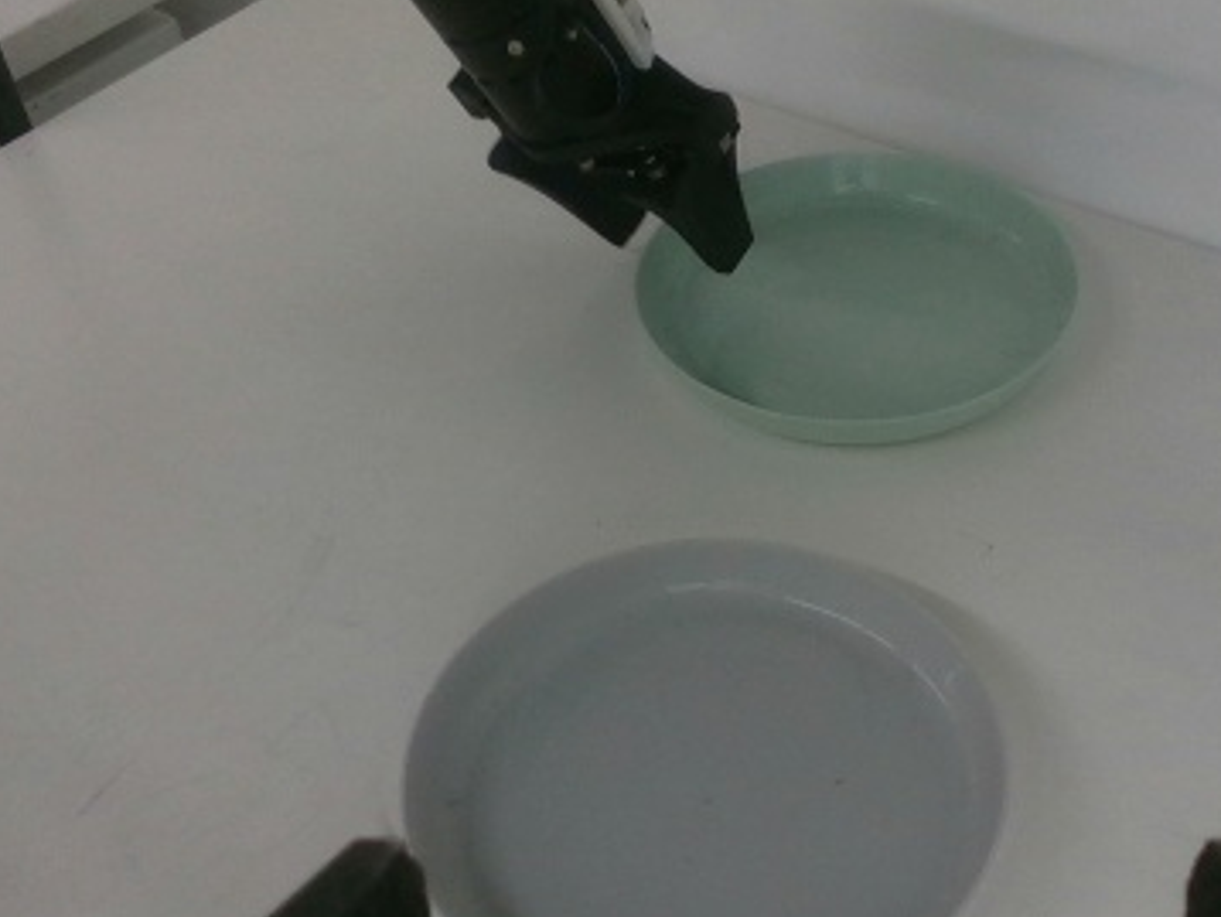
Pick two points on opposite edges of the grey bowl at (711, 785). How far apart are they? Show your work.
True size ≈ 18.5 cm
Edges: (404, 790), (1007, 790)
Size in pixels = 1007 − 404 = 603 px
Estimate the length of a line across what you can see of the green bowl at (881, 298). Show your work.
True size ≈ 17.8 cm
Edges: (636, 296), (1076, 296)
Size in pixels = 1076 − 636 = 440 px
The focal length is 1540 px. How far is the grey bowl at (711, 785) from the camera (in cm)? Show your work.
Distance from the camera = focal length × true size ÷ size in pixels = 1540 × 18.5 ÷ 603 = 47.2 cm
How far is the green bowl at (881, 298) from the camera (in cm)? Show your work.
Distance from the camera = focal length × true size ÷ size in pixels = 1540 × 17.8 ÷ 440 = 62.3 cm
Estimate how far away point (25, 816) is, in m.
0.497
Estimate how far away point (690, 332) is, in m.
0.637
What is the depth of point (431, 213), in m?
0.707
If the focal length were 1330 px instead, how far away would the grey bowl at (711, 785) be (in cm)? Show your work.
Distance from the camera = focal length × true size ÷ size in pixels = 1330 × 18.5 ÷ 603 = 40.8 cm
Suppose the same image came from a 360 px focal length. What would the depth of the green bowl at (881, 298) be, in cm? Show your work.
Distance from the camera = focal length × true size ÷ size in pixels = 360 × 17.8 ÷ 440 = 14.6 cm
